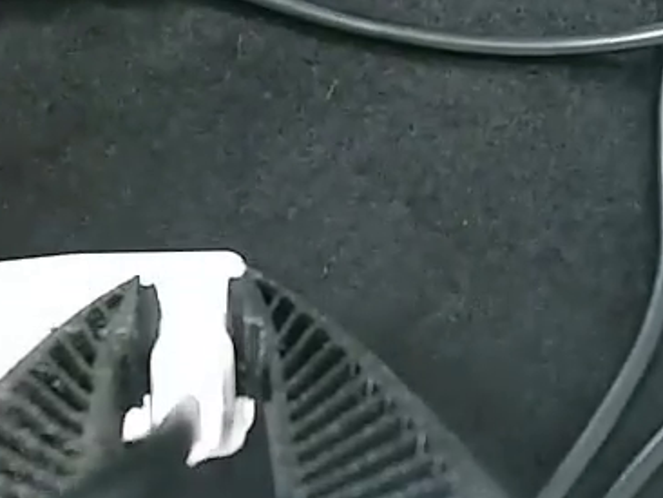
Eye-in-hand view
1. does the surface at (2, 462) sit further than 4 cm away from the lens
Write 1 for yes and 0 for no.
1
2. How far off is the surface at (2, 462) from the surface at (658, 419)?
That's roughly 12.0 cm.
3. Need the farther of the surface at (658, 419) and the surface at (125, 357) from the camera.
I think the surface at (658, 419).
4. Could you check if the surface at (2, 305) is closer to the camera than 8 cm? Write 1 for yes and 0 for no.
0
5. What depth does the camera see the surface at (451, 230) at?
Roughly 16.0 cm from the viewpoint.
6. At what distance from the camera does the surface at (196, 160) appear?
I'd estimate 15.6 cm.
